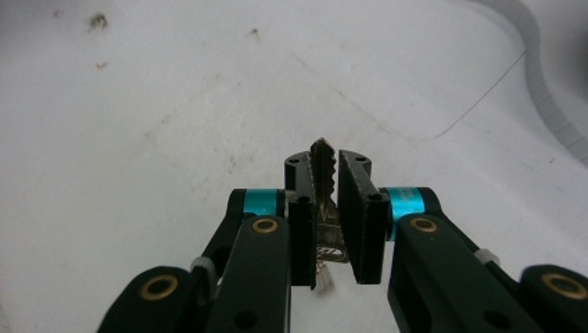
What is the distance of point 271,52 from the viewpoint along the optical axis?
0.789 ft

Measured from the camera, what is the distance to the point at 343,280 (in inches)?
6.79

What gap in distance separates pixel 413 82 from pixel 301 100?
0.080 m

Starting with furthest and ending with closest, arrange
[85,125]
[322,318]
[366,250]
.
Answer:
[85,125] > [322,318] > [366,250]

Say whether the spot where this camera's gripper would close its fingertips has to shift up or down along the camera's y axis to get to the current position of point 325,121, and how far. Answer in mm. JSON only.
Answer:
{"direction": "up", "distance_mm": 38}

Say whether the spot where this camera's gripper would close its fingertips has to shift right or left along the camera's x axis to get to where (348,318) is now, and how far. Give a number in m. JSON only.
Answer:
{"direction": "right", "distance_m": 0.022}

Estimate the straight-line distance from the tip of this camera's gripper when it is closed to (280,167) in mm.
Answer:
93

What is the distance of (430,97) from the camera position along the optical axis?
0.677ft

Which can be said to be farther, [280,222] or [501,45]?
[501,45]

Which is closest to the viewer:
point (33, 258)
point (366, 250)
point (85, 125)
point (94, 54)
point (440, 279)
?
point (440, 279)

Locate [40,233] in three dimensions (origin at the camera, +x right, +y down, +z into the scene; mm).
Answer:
(-178, 48, 210)

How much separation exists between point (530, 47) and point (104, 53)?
0.335 m

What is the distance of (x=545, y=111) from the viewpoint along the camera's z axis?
0.188 meters

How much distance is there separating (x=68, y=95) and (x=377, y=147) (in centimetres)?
25.7

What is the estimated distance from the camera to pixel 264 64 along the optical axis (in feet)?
0.777

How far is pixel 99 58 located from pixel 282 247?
0.287m

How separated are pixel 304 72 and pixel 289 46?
29 millimetres

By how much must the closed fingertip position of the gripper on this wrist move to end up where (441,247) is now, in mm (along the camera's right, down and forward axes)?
(22, 10, -51)

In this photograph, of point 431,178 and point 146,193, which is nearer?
point 431,178

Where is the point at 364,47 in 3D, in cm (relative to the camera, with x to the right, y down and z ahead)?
(5.4, -9.0, 22.9)

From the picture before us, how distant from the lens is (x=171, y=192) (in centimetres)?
20.8

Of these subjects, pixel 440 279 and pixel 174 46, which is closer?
pixel 440 279

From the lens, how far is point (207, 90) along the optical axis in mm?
235

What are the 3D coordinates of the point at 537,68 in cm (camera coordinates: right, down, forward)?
(15.7, -6.3, 19.3)

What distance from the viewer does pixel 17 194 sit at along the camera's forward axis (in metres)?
0.225

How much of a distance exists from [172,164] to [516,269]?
8.77 inches

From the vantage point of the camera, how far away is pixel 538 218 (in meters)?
0.171
